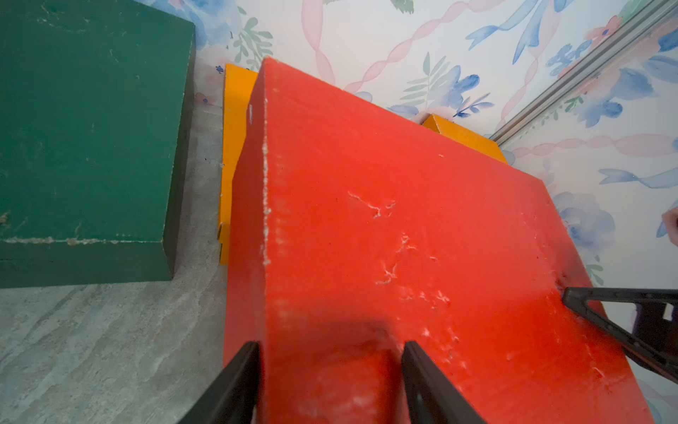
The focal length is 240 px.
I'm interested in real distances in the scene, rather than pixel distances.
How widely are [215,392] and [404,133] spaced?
0.17 m

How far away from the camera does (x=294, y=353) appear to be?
74mm

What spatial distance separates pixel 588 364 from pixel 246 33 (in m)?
0.55

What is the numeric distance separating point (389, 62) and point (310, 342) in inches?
19.95

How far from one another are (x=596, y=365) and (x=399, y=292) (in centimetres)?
21.9

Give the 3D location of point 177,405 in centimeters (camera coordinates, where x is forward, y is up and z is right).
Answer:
(24.7, -18.5, -16.4)

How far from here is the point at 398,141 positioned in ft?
0.52

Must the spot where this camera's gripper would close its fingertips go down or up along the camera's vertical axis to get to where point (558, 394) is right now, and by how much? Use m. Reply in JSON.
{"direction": "down", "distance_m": 0.055}

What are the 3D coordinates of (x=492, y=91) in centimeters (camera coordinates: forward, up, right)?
(55.9, 27.5, 37.2)

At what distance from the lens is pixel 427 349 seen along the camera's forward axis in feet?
0.34

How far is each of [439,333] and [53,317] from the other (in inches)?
14.10

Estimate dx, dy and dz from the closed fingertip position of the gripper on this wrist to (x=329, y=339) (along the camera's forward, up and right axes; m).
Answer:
(-0.014, 0.011, -0.002)

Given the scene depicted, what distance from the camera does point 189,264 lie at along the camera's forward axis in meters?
0.31

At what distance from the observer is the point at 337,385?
77mm

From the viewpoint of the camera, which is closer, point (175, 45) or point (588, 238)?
point (175, 45)

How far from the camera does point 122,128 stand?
0.23 meters

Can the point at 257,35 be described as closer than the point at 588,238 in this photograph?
Yes

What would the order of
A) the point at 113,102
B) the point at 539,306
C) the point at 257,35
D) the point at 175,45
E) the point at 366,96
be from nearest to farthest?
1. the point at 539,306
2. the point at 113,102
3. the point at 175,45
4. the point at 257,35
5. the point at 366,96

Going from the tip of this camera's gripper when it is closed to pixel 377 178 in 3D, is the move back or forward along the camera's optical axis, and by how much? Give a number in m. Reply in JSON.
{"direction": "forward", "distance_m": 0.039}

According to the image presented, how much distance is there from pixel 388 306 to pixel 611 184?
73.0cm

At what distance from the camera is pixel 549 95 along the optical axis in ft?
1.90

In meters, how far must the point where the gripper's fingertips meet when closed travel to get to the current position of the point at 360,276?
0.03

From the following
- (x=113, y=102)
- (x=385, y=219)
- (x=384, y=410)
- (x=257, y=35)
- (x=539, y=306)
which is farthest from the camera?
(x=257, y=35)

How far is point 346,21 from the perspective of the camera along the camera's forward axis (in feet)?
1.27

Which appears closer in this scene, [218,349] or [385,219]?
[385,219]

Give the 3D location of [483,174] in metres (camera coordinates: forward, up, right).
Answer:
(0.214, 0.035, 0.134)

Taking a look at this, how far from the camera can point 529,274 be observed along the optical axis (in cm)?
19.1
